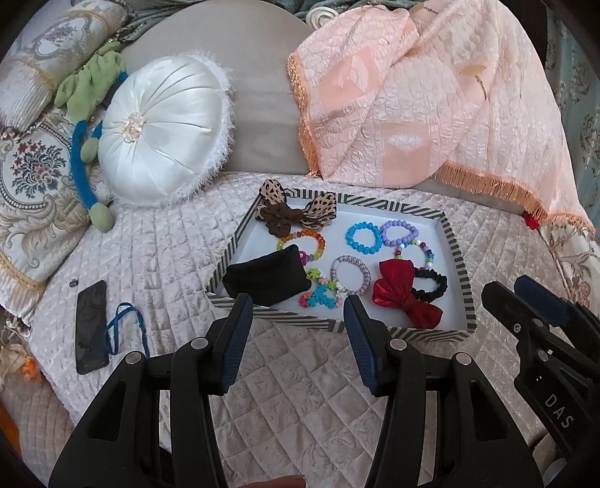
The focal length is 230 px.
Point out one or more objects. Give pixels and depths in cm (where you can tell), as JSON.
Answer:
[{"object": "black pouch", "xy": [264, 280], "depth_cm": 26.0}, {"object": "striped-rim tray", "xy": [338, 325], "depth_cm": 23.1}, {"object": "black phone", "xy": [90, 326]}, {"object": "green-blue plush toy", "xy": [87, 88]}, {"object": "blue bead bracelet", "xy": [361, 236]}, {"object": "black scrunchie", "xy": [434, 287], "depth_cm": 28.1}]

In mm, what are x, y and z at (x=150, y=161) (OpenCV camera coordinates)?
(-295, -171, 377)

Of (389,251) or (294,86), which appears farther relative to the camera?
(294,86)

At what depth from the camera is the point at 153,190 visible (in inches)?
15.78

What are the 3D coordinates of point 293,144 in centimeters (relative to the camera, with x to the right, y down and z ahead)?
(-0.7, -23.2, 49.5)

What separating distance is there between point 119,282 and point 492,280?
0.625m

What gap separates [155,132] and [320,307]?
17.59 inches

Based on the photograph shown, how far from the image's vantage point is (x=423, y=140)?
1.231 ft

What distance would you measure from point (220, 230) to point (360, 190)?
293 mm

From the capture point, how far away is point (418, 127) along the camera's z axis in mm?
370

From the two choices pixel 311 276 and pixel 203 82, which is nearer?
pixel 311 276

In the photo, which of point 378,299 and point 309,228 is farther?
point 309,228

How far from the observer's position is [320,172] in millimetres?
506

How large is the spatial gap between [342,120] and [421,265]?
1.002 ft

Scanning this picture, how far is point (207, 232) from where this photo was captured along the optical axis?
0.381 metres

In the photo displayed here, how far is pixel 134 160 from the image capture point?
0.375 metres

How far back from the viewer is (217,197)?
45.4 cm

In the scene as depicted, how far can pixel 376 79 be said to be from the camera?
34.8cm
